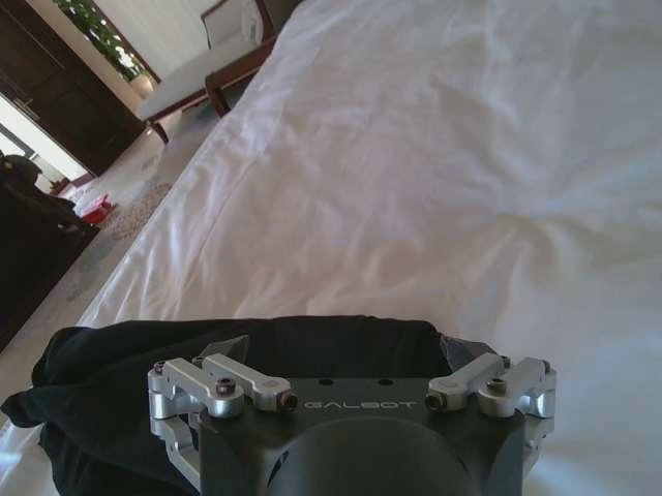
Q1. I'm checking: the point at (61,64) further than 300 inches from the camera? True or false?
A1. false

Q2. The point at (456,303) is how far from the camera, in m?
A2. 0.333 metres

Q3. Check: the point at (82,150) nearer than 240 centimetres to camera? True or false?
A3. false

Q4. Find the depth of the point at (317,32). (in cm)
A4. 104.9 centimetres

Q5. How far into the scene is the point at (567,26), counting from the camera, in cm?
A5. 47.0 centimetres

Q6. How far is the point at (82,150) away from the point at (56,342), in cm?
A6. 467.6 centimetres

